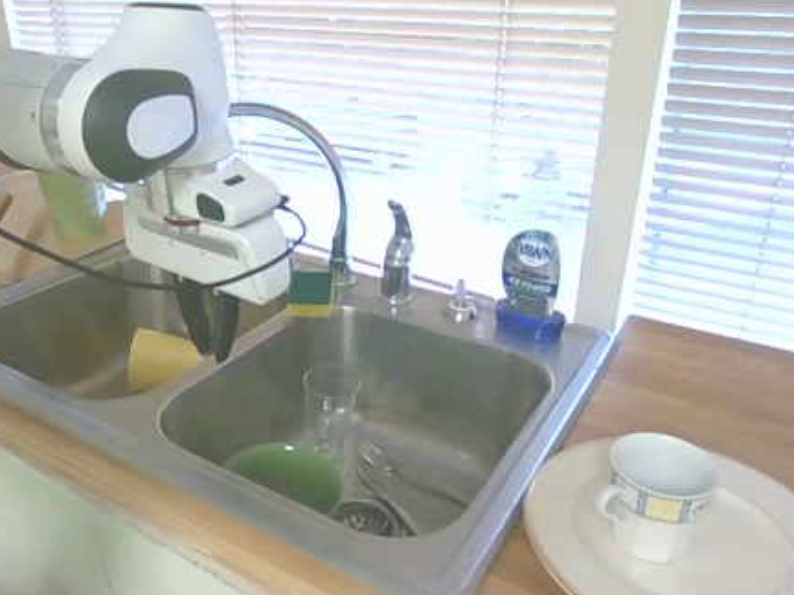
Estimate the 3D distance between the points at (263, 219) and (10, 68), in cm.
23.7
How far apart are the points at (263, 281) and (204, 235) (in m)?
0.08
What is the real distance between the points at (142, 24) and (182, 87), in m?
0.06
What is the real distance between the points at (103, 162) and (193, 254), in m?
0.17
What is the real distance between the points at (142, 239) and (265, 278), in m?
0.17
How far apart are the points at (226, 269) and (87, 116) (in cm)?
19.7
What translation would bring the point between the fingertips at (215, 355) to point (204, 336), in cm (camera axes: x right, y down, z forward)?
-1.2, -1.9, 0.2
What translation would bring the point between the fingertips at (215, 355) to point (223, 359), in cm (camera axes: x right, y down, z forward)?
1.1, 0.2, -2.3
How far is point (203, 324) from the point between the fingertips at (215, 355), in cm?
3.6
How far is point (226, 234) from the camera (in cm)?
62.5
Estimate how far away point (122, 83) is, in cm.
52.3
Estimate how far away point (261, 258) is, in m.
0.63
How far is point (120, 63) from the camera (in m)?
0.54
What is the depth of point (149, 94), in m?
0.53
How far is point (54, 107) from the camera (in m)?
0.53
